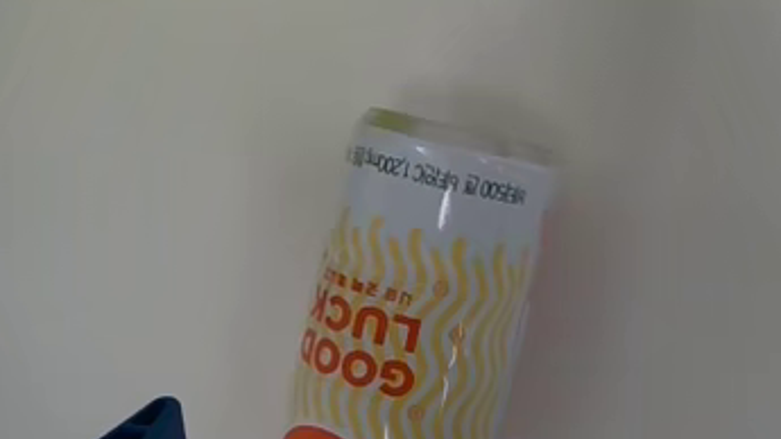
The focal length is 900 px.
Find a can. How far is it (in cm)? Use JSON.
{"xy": [404, 406], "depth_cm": 20.0}
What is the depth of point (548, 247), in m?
0.241
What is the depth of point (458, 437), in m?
0.205
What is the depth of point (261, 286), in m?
0.268
